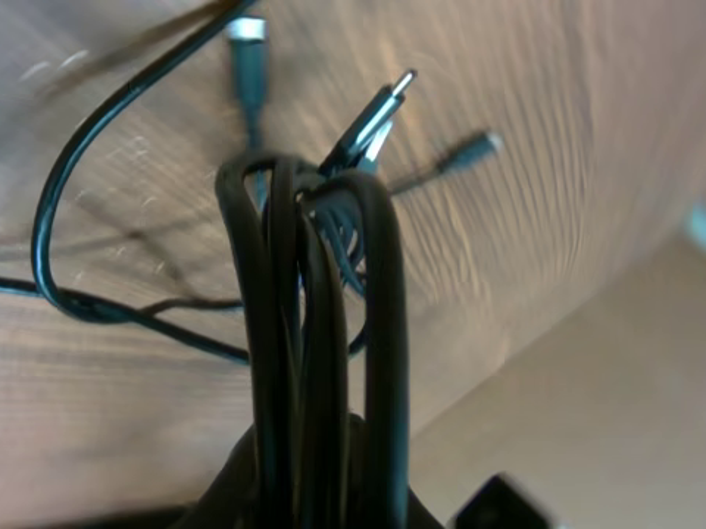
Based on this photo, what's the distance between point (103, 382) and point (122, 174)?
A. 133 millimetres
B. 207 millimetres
A
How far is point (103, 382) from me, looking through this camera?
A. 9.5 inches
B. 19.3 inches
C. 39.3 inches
A
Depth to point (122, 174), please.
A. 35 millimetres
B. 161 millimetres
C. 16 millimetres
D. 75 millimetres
B
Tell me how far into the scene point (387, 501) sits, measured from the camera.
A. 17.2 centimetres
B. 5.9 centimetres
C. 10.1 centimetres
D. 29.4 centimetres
B
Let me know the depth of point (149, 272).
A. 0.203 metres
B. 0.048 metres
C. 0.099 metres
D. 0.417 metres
A
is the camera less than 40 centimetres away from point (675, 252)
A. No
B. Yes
A
